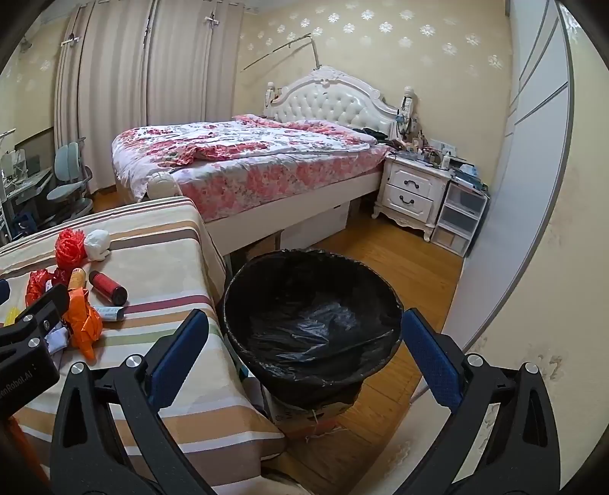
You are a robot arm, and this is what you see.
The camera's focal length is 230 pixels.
Taking depth into account, the point at (x=149, y=251) and the red bottle @ (x=109, y=287) are 0.104 meters apart.
The point at (x=362, y=151) lies at roughly 1.433 meters from the camera.
The depth of the black-lined trash bin @ (x=312, y=304) is 0.465 meters.
A string stretched from the cardboard box @ (x=308, y=415) to the table @ (x=164, y=266) would measure 0.404 meters.
Relative to the camera, the cardboard box @ (x=308, y=415) sits at a depth of 0.399 meters.
The estimated depth of the point at (x=440, y=184) from the camera is 1.458 meters.
From the lens, the red bottle @ (x=109, y=287) is about 0.185 meters away.
